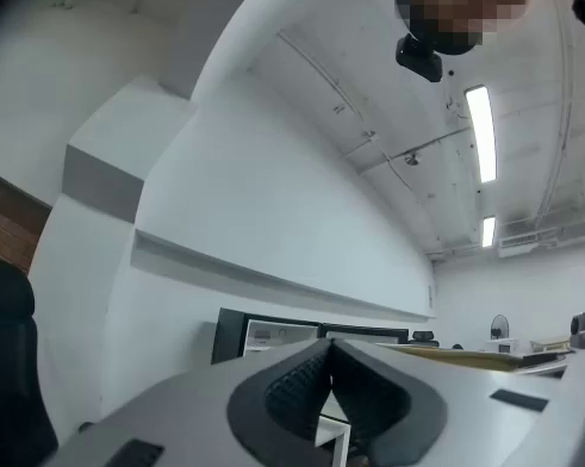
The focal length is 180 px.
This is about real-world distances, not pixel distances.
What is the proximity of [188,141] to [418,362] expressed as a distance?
1.291m

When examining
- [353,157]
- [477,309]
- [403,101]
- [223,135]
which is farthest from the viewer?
[477,309]

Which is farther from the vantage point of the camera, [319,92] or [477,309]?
[477,309]

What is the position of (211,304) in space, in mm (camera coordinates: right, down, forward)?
(-487, 403, 990)

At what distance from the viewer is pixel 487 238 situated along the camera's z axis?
2.311 meters

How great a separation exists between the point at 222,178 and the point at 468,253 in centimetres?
562.1

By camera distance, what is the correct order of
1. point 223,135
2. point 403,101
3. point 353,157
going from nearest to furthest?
1. point 223,135
2. point 403,101
3. point 353,157

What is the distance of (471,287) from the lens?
124.24 inches

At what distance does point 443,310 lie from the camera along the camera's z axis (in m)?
3.477

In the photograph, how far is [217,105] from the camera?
1.150 meters

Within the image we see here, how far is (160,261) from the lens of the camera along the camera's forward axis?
889 mm

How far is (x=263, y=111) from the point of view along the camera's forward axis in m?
1.424

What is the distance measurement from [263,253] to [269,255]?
43 mm

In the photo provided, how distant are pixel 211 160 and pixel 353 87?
4.940 feet

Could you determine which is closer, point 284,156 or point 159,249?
point 159,249

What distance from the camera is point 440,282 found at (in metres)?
3.822

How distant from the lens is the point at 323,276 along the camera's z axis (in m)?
1.378

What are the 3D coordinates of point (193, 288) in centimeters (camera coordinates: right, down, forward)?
(-57.1, 30.0, 95.8)

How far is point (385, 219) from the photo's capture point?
8.148ft

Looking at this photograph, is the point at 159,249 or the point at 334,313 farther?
the point at 334,313

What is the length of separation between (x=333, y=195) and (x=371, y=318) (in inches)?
61.87

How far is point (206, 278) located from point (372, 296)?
163.2 cm

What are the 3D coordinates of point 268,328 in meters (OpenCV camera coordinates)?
(-0.142, 0.506, 0.898)
